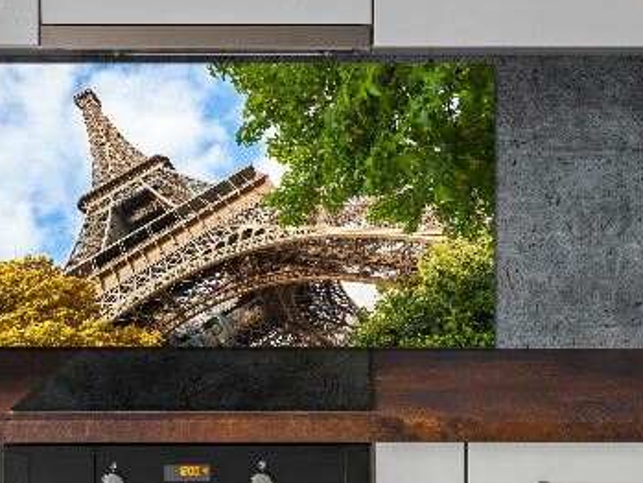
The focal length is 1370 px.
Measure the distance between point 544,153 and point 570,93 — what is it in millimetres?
124

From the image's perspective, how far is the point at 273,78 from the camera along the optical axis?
2.59m

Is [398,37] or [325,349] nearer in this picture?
[398,37]

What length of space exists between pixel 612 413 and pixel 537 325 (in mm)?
674

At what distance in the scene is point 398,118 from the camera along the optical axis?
2601mm

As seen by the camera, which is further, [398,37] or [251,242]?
[251,242]

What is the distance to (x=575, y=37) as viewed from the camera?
85.1 inches

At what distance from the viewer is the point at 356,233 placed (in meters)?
2.61

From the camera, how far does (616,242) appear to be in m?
2.56

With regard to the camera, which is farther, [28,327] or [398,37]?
[28,327]

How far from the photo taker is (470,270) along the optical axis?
2.59 m

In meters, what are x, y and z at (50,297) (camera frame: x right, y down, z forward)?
(-0.52, 0.11, 2.64)

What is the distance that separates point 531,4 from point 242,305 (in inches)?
33.3

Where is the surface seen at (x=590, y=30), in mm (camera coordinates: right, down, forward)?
(429, -337, 2161)

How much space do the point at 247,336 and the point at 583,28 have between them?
90 centimetres

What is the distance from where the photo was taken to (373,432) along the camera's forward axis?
189cm

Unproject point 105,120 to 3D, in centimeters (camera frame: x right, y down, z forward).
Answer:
(-41, -23, 260)

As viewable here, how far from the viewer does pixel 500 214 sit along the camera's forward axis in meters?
2.57

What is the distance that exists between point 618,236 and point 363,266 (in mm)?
485

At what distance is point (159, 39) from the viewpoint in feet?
7.14

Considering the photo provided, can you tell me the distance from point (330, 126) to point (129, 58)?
396 mm
